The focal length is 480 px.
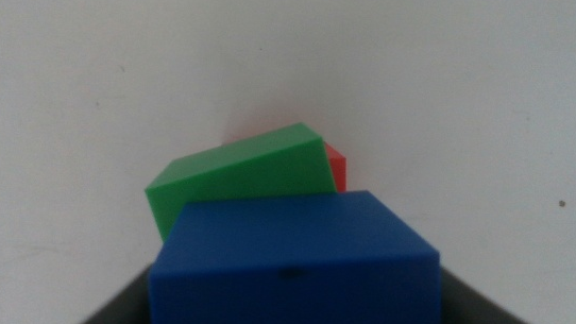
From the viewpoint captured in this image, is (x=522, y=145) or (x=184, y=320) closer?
(x=184, y=320)

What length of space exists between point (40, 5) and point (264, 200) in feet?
0.479

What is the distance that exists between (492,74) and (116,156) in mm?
181

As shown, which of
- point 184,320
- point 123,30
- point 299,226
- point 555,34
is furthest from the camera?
point 555,34

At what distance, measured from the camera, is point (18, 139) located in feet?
0.698

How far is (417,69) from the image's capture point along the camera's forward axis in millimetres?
229

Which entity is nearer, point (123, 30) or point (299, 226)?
point (299, 226)

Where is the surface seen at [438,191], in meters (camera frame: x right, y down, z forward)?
(0.074, 0.015, 0.239)

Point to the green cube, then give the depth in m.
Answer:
(240, 176), 0.129 m

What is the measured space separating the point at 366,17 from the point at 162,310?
0.571 ft

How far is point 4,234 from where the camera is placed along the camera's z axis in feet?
0.716

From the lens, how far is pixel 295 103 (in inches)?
8.85

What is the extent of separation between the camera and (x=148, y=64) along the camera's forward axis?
21.5 cm

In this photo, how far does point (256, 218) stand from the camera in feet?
0.386

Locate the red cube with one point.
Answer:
[338, 169]

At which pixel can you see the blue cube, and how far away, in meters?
[293, 283], 0.091 meters

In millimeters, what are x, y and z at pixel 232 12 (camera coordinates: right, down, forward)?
(-25, -67, 215)

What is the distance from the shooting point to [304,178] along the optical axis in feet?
0.433

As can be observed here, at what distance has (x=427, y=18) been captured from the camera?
0.741 feet

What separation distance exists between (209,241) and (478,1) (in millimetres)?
186
